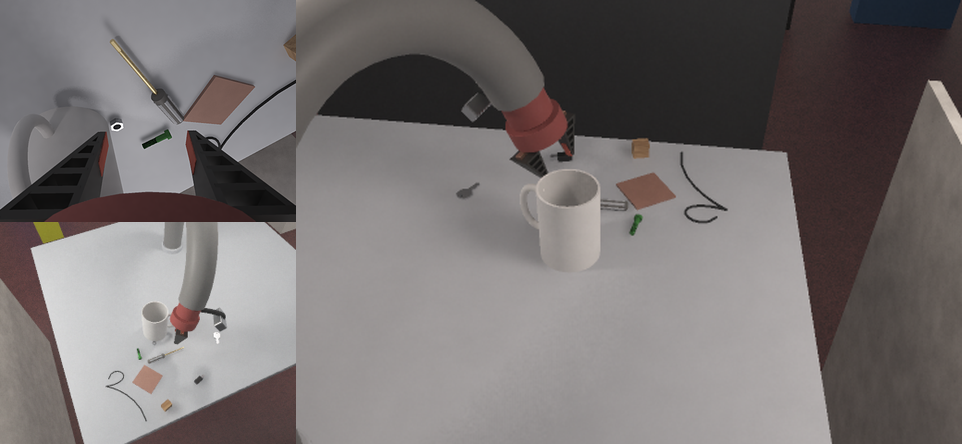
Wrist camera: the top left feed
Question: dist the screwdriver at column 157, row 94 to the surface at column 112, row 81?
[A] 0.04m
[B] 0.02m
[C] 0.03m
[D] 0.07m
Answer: A

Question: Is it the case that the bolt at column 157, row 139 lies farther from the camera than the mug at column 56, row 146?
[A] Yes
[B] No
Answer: A

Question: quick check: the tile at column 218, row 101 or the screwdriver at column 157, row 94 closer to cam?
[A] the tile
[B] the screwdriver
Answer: B

